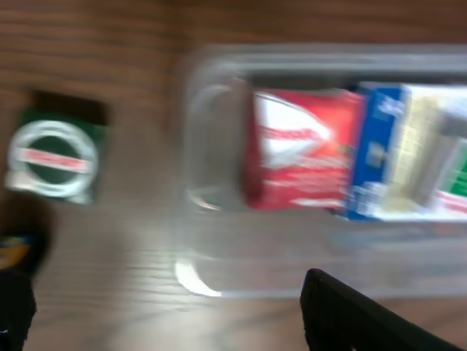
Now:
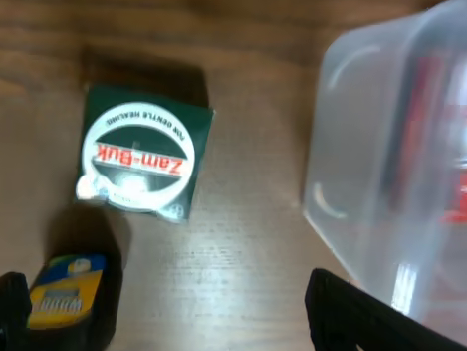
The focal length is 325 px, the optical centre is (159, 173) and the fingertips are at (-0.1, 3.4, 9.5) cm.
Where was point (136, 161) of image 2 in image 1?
[53, 162]
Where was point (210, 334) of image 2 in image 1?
[120, 305]
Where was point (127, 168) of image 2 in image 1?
[48, 166]
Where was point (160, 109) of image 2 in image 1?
[70, 126]
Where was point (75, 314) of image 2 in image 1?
[0, 267]
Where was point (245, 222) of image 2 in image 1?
[140, 208]
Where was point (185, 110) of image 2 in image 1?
[89, 127]
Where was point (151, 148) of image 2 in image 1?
[65, 152]
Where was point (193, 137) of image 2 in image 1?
[95, 146]
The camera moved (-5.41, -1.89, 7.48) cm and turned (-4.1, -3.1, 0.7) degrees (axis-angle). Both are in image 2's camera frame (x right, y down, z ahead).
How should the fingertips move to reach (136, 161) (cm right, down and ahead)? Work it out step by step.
Match in image 1: (53, 162)
Lens distortion: small
Corrected for the turn = (53, 162) rotated by (4.1, 3.1, -0.7) degrees = (71, 140)
Shift in x = 71 - 136 = -65 px
Pixels from centre = 71 - 159 = -88 px
Depth = (focal length * move right - pixels from centre * move ahead) / shift = (325 * (-5.41) - (-88) * 7.48) / (-65) = (-1758.25 - (-658.24)) / (-65) = -1100.01 / (-65) = 16.9 cm
Right of the camera = (x - centre x) * depth / focal length = (136 - 159) * 16.9 / 325 = -1.2 cm
Down from the camera = (y - centre y) * depth / focal length = (161 - 173) * 16.9 / 325 = -0.6 cm
Offset = (right, down, depth) - fingertips = (-1.2, -0.6, 16.9) - (-0.1, 3.4, 9.5) = (-1.1, -4.0, 7.4) cm
Between the fingers? no
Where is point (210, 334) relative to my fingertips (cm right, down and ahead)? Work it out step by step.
Match in image 1: (120, 305)
Lens distortion: small
Corrected for the turn = (120, 305) rotated by (4.1, 3.1, -0.7) degrees = (140, 278)
Shift in x = 140 - 210 = -70 px
Pixels from centre = 140 - 159 = -19 px
Depth = (focal length * move right - pixels from centre * move ahead) / shift = (325 * (-5.41) - (-19) * 7.48) / (-70) = (-1758.25 - (-142.12)) / (-70) = -1616.13 / (-70) = 23.1 cm
Right of the camera ~ 3.6 cm
Down from the camera ~ 11.6 cm
Offset = (right, down, depth) - fingertips = (3.6, 11.6, 23.1) - (-0.1, 3.4, 9.5) = (3.7, 8.2, 13.6) cm
Between the fingers? no
